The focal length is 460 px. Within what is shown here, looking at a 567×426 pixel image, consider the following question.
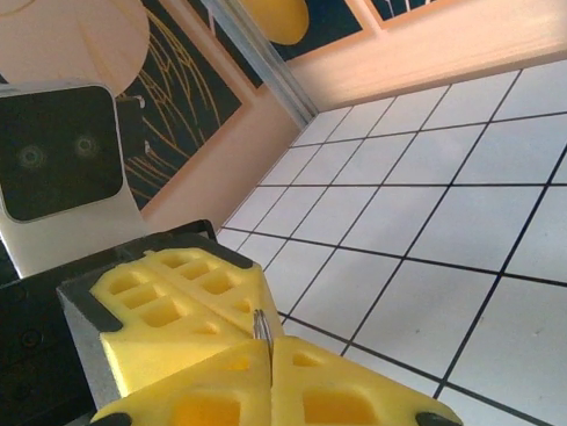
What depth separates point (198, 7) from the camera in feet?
2.66

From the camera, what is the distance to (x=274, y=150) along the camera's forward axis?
2.971 feet

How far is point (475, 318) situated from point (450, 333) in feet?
0.07

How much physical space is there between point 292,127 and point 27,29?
0.50 m

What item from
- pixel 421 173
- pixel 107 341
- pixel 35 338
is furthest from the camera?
pixel 421 173

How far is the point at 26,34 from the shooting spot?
663 millimetres

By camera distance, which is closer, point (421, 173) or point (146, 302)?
point (146, 302)

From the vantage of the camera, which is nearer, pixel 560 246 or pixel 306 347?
pixel 306 347

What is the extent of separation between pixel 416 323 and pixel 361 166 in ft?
0.96

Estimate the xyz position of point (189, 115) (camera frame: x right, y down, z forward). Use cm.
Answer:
(-17.0, -17.6, 81.4)

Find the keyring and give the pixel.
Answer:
(262, 325)

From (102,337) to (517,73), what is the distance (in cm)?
59.5

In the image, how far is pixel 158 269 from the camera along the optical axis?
0.458 ft

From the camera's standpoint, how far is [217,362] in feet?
0.26

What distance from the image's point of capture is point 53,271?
0.483 feet

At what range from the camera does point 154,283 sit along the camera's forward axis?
13.1 centimetres

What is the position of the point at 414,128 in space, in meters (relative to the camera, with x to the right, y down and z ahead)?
(0.177, -0.115, 0.625)

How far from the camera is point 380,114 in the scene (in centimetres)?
71.7
